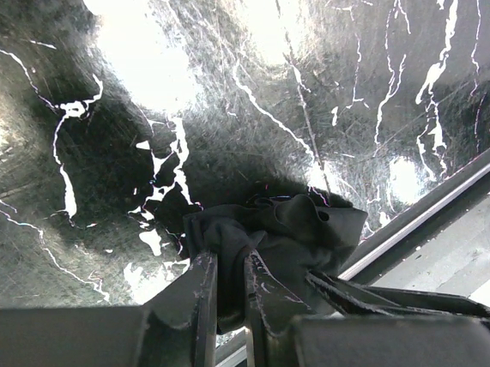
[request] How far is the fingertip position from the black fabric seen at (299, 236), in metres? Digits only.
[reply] 0.034
